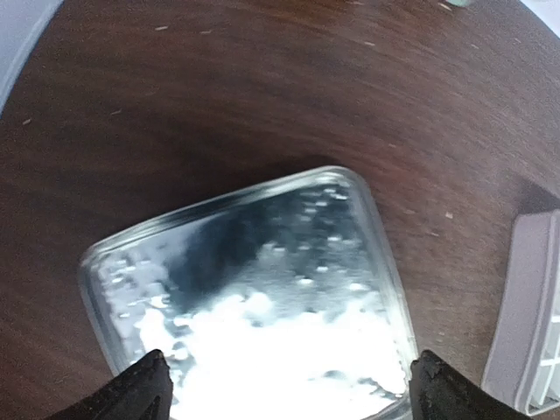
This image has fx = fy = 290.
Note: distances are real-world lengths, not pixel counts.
> For the log: distance between the spot at (436, 110) and the spot at (415, 195)?
8.1 cm
> Can you tell me whether the spot at (266, 338) or the spot at (436, 110) is closer to the camera?
The spot at (266, 338)
> Roughly how far is the spot at (266, 338) from the spot at (196, 189) in the actual scene?
10.1 cm
> From this vantage point, how far off is the spot at (358, 234)?
19.0 cm
> Depth reading at the spot at (196, 189)?
17.3 cm
> Does the camera see the spot at (276, 367) from a shorter distance than the spot at (415, 195)? (Y/N)
Y
> At what distance from the camera does the spot at (56, 266) appear?
15.0 cm
